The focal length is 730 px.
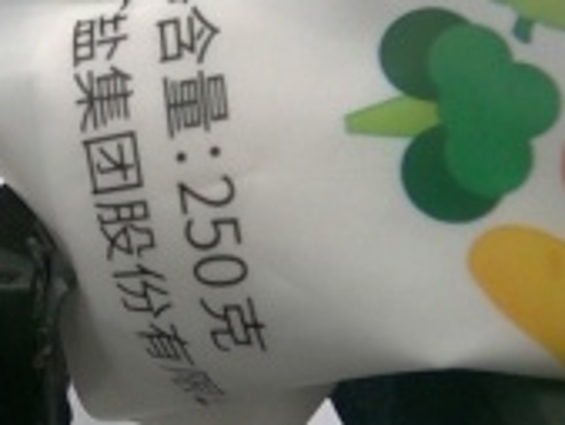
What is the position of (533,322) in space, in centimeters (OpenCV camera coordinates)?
(2.0, 0.9, 6.7)

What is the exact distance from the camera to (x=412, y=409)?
3.17 inches

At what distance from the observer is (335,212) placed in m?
0.066

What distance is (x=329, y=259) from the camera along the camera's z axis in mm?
66

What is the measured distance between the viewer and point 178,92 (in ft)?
0.214

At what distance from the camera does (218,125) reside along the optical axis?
6.5 centimetres

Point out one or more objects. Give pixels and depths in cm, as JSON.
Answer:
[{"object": "bag", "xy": [429, 61], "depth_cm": 6.4}]

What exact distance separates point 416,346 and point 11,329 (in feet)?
0.126

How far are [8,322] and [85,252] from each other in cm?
1.1

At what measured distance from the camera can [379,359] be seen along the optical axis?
0.069 meters

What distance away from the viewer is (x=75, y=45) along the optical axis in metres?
0.067

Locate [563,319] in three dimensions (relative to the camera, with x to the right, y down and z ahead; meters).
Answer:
(0.023, 0.009, 0.067)

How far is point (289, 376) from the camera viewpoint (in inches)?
2.86

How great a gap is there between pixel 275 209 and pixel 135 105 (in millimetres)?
16
